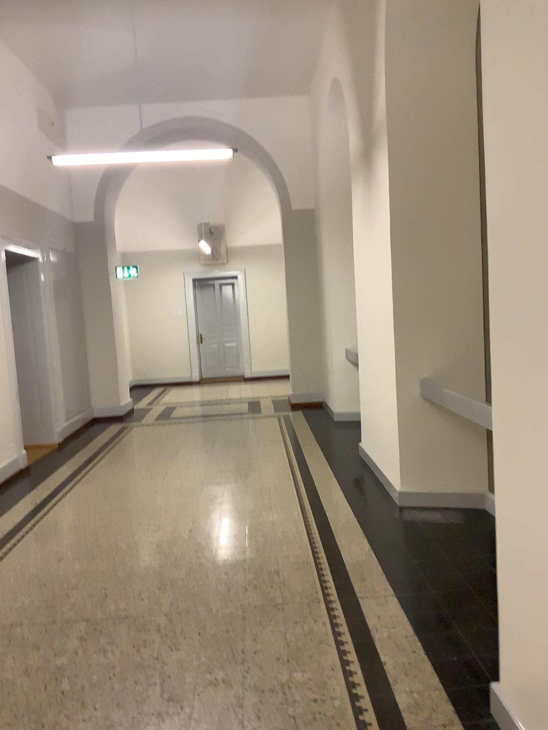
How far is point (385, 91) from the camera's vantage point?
4.45 m

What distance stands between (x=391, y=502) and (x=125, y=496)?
6.73 ft

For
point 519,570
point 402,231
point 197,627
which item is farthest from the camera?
point 402,231

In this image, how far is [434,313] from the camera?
4.43m

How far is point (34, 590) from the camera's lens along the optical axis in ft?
11.3

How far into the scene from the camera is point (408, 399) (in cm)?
455

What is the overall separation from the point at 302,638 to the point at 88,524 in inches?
82.2

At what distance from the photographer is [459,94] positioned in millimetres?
4184

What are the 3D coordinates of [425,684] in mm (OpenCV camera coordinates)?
(599, 1286, 2383)

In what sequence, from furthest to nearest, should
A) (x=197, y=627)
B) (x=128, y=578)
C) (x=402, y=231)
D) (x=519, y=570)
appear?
(x=402, y=231) > (x=128, y=578) > (x=197, y=627) > (x=519, y=570)

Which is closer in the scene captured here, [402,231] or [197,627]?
[197,627]

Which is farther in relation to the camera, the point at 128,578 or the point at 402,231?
the point at 402,231

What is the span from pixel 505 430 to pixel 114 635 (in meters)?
2.09

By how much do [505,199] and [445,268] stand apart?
100 inches

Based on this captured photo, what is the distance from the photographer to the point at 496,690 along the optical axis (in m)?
2.07

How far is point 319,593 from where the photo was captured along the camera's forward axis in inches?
127

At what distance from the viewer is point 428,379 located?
14.7ft

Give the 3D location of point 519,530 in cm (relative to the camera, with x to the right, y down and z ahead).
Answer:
(81, 57, 200)

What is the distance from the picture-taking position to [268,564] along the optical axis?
3.62 metres

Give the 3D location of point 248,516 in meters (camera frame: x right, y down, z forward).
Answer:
(-0.18, 1.15, 4.38)

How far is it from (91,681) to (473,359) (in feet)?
10.5

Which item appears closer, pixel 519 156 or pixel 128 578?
pixel 519 156

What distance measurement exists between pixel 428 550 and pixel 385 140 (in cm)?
289
